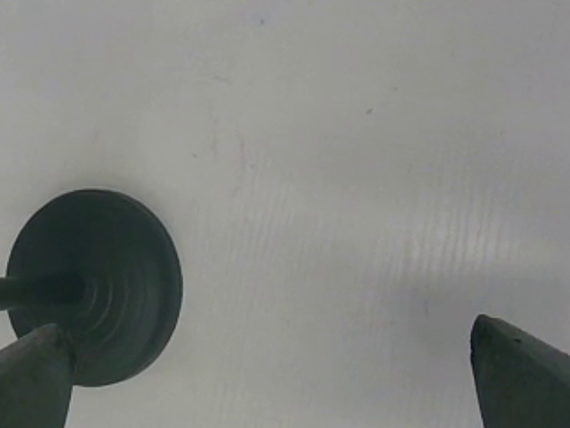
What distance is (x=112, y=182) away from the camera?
39.8 centimetres

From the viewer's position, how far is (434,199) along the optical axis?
1.091 feet

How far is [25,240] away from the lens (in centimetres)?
39.9

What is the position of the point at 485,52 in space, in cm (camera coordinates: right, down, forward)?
(9.4, -7.5, 32.9)

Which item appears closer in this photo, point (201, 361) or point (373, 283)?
point (373, 283)

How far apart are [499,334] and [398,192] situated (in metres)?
0.212

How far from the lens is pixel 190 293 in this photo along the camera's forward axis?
376mm

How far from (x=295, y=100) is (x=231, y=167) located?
0.161 feet

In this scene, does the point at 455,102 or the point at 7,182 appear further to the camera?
the point at 7,182

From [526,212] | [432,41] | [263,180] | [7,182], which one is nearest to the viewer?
[526,212]

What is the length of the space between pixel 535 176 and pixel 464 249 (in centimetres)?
4.6

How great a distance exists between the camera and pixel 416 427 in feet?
1.075

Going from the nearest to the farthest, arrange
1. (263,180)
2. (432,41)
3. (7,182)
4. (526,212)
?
1. (526,212)
2. (432,41)
3. (263,180)
4. (7,182)

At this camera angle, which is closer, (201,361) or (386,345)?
(386,345)

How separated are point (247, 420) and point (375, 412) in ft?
0.226

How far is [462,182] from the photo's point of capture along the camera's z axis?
329 millimetres

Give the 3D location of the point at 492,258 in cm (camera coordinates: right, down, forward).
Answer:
(9.6, 2.1, 32.1)

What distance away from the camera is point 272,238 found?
1.184 ft

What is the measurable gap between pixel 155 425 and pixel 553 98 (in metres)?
0.264

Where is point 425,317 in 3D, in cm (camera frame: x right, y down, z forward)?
(6.7, 4.9, 33.0)

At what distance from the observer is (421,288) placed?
1.088ft

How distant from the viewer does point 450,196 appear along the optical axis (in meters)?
0.330

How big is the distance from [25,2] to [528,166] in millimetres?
311
